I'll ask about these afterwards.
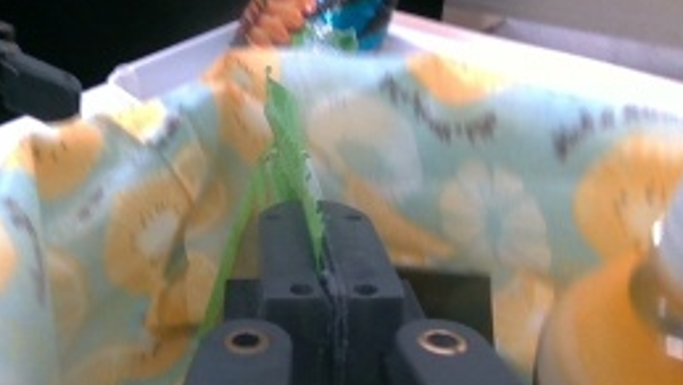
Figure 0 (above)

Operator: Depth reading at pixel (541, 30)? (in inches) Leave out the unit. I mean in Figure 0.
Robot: 65.0
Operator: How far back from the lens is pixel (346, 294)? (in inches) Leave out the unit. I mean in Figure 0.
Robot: 3.5
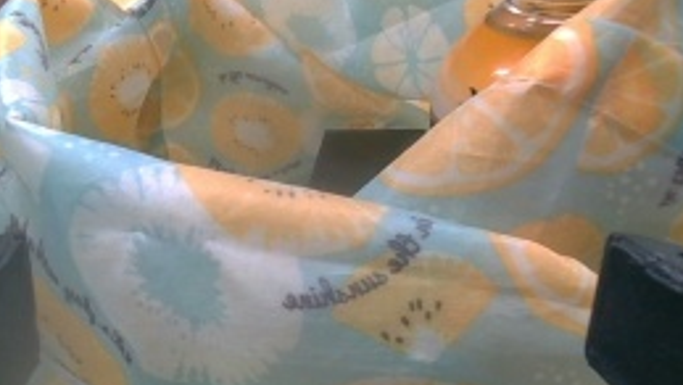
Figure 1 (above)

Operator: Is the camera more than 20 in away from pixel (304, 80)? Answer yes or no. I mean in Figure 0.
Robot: no
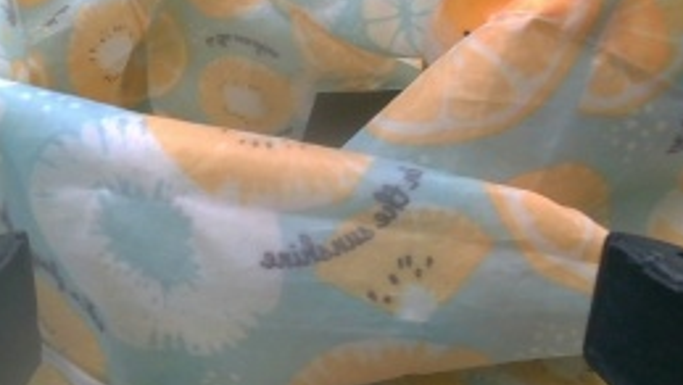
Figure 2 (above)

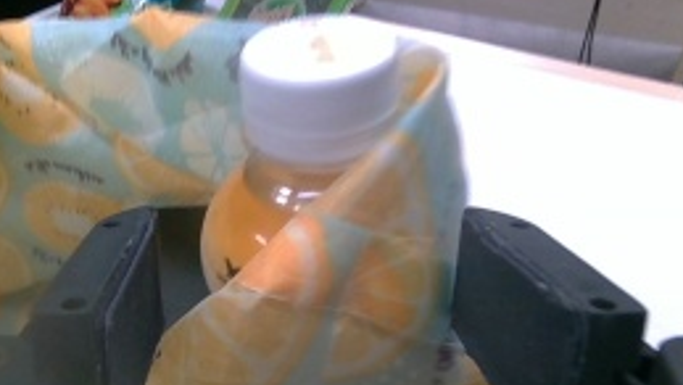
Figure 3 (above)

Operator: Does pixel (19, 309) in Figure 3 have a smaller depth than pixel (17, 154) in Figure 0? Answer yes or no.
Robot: no
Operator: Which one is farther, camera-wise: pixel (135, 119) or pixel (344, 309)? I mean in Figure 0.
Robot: pixel (135, 119)
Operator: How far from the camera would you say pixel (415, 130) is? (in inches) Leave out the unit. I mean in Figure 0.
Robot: 7.6
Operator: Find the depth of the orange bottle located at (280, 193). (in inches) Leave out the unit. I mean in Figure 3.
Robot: 3.7
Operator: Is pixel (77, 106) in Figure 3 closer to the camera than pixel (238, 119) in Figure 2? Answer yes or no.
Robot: yes
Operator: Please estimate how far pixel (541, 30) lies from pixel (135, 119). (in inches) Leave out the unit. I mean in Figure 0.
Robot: 64.3
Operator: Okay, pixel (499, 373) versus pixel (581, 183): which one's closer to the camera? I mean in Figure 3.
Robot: pixel (499, 373)
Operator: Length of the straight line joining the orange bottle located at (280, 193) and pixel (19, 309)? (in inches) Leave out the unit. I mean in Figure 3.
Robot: 7.5
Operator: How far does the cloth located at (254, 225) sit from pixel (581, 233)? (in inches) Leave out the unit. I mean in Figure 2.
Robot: 2.3
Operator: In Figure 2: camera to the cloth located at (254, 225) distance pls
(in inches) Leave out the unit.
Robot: 3.8
